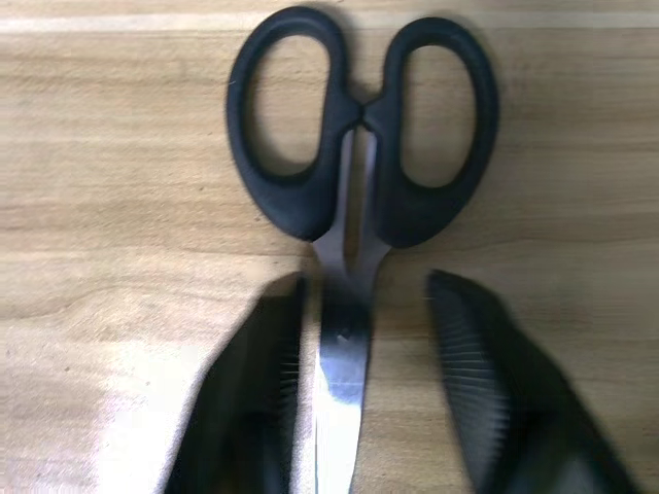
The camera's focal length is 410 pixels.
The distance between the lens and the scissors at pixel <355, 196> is 104 millimeters.
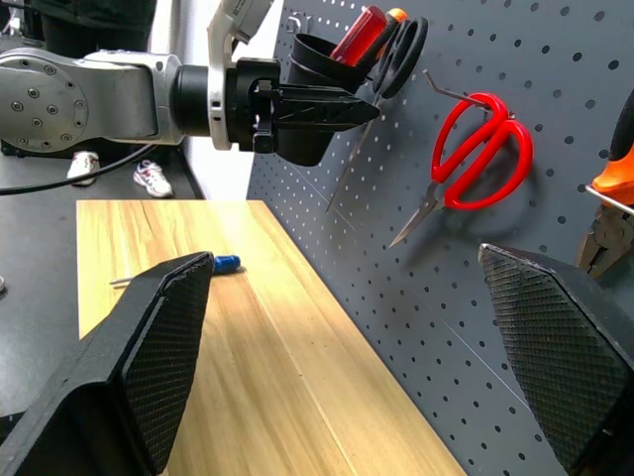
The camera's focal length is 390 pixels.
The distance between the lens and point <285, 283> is 521 millimeters.
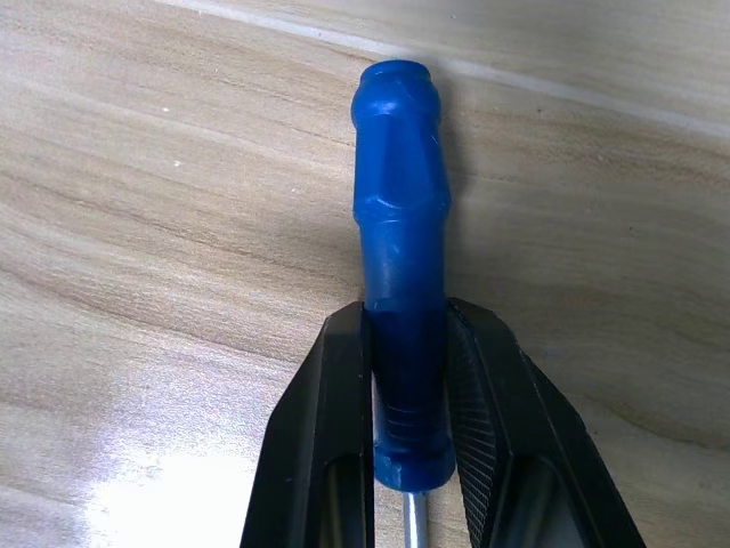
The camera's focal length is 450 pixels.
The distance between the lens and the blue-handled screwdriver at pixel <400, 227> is 87 millimeters.
